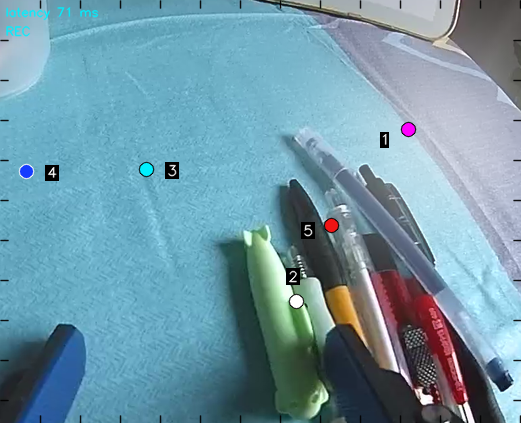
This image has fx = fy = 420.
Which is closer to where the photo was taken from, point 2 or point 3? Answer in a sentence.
That's point 2.
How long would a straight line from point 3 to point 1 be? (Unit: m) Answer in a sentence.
I'd say 0.149 m.
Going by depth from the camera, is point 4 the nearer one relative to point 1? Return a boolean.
true
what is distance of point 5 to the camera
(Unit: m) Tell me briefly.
Around 0.159 m.
